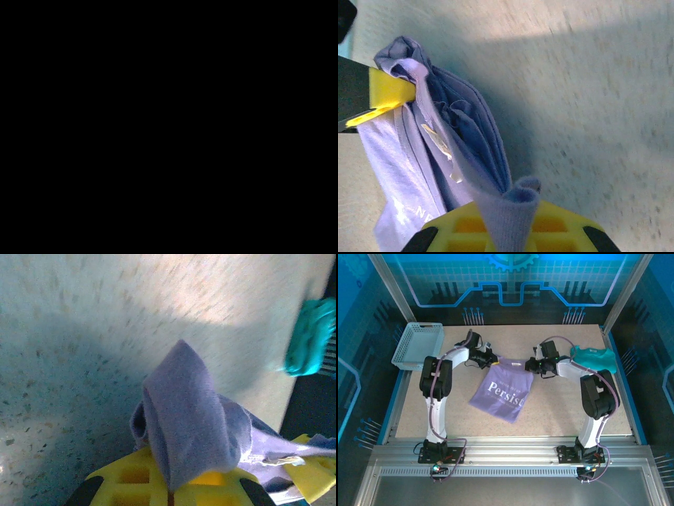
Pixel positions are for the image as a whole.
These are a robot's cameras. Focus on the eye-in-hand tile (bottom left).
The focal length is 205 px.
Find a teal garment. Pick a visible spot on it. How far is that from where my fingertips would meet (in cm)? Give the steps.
Where the fingertips would meet: at (170, 455), depth: about 9.3 cm
Teal garment: at (310, 338), depth: about 38.1 cm
Forward = object depth - fingertip depth = 38.1 - 9.3 = 28.8 cm
Right of the fingertips: about 26.6 cm
Down from the fingertips: about -11.2 cm
Distance = sqrt(forward^2 + right^2 + down^2) = sqrt(28.8^2 + 26.6^2 + (-11.2)^2) = 40.8 cm
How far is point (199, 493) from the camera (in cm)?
5.8
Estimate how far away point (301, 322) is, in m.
0.385
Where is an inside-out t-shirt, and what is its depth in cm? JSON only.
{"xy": [183, 411], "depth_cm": 6.4}
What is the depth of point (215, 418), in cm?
6.2
